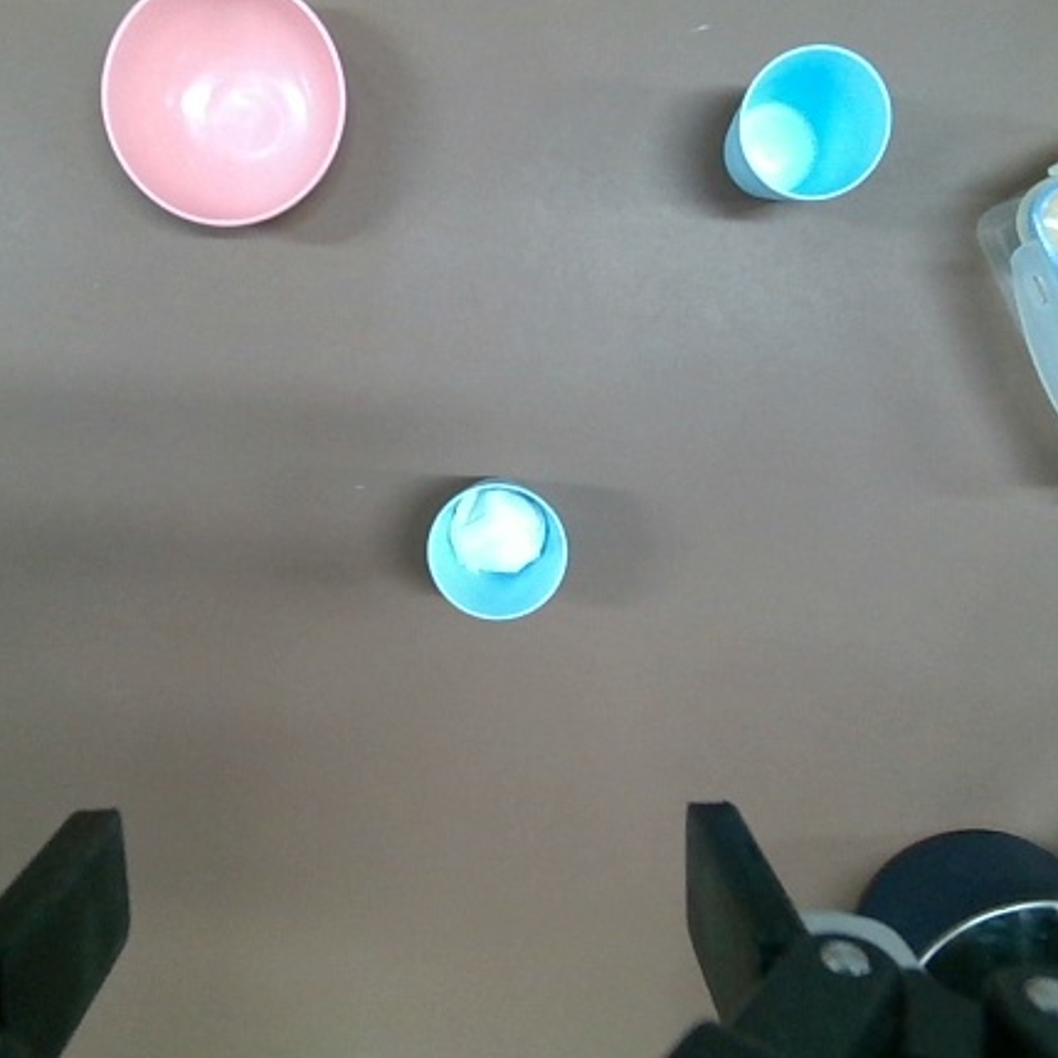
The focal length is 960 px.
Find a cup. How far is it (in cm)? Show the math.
Pixel: (815, 119)
Opposite edges: (807, 48), (807, 198)
Apparent span = 198 - 48 = 150 px
True span ≈ 8.1 cm
Distance = focal length × true span / apparent span = 960 × 8.1 / 150 = 51.8 cm
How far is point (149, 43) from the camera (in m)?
0.531
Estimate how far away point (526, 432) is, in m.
0.597
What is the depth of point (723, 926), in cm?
12.6
